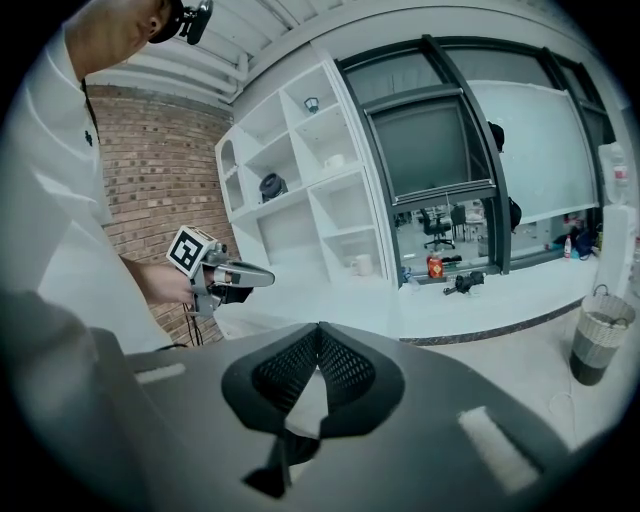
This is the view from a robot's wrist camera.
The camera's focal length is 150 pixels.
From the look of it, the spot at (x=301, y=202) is 41.4 in from the camera.
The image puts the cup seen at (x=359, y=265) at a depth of 28.6 in.
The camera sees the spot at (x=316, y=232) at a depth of 41.9 in.
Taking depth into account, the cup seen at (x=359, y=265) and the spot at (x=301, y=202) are 24.6 in apart.
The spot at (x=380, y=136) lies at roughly 39.7 in from the camera.
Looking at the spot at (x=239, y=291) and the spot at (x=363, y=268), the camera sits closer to the spot at (x=239, y=291).
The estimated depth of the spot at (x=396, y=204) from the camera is 40.8 in.
